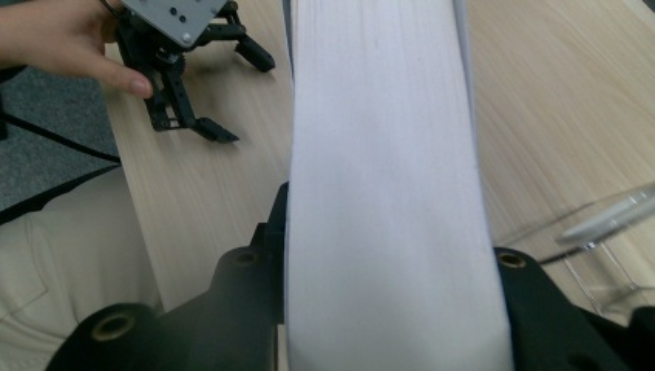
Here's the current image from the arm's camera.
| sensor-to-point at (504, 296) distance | 0.066 m. |
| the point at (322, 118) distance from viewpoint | 0.078 m. |
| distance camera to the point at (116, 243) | 0.390 m. |
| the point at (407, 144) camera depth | 0.075 m. |
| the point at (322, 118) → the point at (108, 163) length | 1.211 m. |
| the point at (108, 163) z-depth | 1.067 m. |
